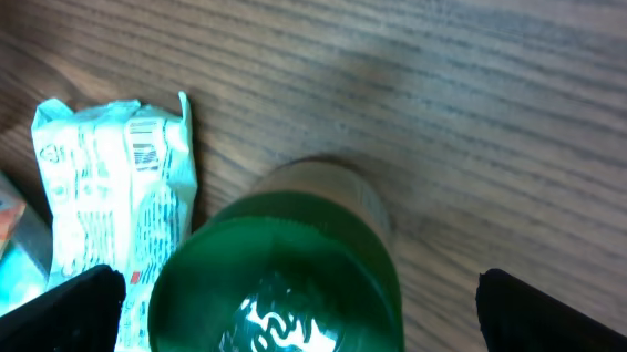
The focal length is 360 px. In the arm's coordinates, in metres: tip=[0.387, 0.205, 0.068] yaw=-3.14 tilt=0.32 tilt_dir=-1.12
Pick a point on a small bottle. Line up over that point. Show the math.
Small bottle: at (277, 285)
Spot straight below the gripper: (306, 286)
Gap right in the picture ~ -0.005 m
Gap up in the picture ~ 0.006 m
Picture right, in the arm's axes = (cos(yaw), sin(yaw)) = (cos(-3.14), sin(-3.14)) = (-1.000, -0.002)
Picture up, in the arm's axes = (-sin(yaw), cos(yaw)) = (0.002, -1.000)
Move = gap right * picture right + gap up * picture up = -0.005 * (-1.000, -0.002) + 0.006 * (0.002, -1.000) = (0.005, -0.006) m
Goal = tip + move = (0.387, 0.205) + (0.005, -0.006) = (0.392, 0.199) m
Distance to move = sqrt(0.005**2 + (-0.006)**2) = 0.008 m
Already lined up (within 0.02 m)? 0.008 < 0.02, so yes
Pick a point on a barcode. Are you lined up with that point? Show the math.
Barcode: at (141, 128)
Spot straight below the gripper: (306, 286)
Gap right in the picture ~ -0.081 m
Gap up in the picture ~ 0.037 m
Picture right, in the arm's axes = (cos(yaw), sin(yaw)) = (cos(-3.14), sin(-3.14)) = (-1.000, -0.002)
Picture up, in the arm's axes = (-sin(yaw), cos(yaw)) = (0.002, -1.000)
Move = gap right * picture right + gap up * picture up = -0.081 * (-1.000, -0.002) + 0.037 * (0.002, -1.000) = (0.081, -0.037) m
Goal = tip + move = (0.387, 0.205) + (0.081, -0.037) = (0.468, 0.168) m
Distance to move = sqrt(0.081**2 + (-0.037)**2) = 0.089 m
Lined up (within 0.02 m)? 0.089 >= 0.02, so no
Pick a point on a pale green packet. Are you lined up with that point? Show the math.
Pale green packet: at (112, 148)
Spot straight below the gripper: (306, 286)
Gap right in the picture ~ -0.096 m
Gap up in the picture ~ 0.028 m
Picture right, in the arm's axes = (cos(yaw), sin(yaw)) = (cos(-3.14), sin(-3.14)) = (-1.000, -0.002)
Picture up, in the arm's axes = (-sin(yaw), cos(yaw)) = (0.002, -1.000)
Move = gap right * picture right + gap up * picture up = -0.096 * (-1.000, -0.002) + 0.028 * (0.002, -1.000) = (0.096, -0.028) m
Goal = tip + move = (0.387, 0.205) + (0.096, -0.028) = (0.483, 0.177) m
Distance to move = sqrt(0.096**2 + (-0.028)**2) = 0.100 m
Lined up (within 0.02 m)? 0.100 >= 0.02, so no
